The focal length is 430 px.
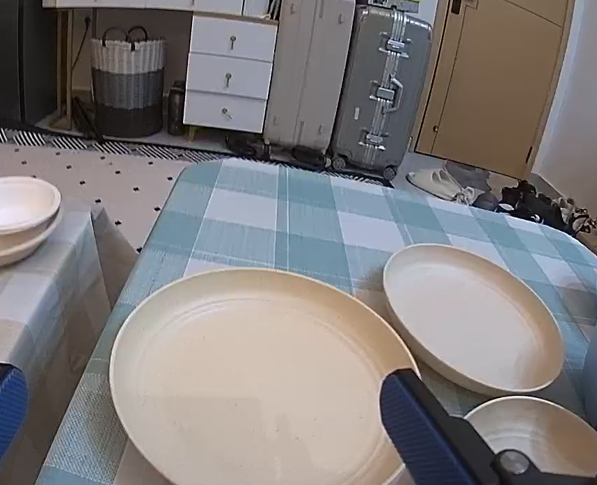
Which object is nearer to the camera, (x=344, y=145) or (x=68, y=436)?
(x=68, y=436)

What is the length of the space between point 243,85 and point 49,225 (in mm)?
1743

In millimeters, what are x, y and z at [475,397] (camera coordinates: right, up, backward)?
(177, -144, -368)

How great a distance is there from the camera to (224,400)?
309mm

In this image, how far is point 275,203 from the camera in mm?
616

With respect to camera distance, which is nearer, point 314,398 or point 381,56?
point 314,398

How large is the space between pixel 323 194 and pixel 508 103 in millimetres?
2867

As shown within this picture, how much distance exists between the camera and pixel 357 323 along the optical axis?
0.392 metres

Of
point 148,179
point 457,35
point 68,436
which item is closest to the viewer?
point 68,436

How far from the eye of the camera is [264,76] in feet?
6.786

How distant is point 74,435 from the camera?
24.6cm

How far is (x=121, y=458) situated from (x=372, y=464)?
178 mm

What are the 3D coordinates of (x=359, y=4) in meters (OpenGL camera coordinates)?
(0.372, 1.210, -1.958)

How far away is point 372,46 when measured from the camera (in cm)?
200.2

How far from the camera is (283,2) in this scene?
1.868 meters

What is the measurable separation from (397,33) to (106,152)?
1614mm

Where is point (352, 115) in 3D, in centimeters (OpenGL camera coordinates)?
(30.5, 66.4, -220.1)

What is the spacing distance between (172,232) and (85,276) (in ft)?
0.843

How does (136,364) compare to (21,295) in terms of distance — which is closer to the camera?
(136,364)

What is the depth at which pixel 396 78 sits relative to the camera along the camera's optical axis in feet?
6.897

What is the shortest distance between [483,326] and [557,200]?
2.751 m

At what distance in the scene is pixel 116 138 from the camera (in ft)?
7.018

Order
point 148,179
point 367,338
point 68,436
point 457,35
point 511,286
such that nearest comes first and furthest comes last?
point 68,436 → point 367,338 → point 511,286 → point 148,179 → point 457,35
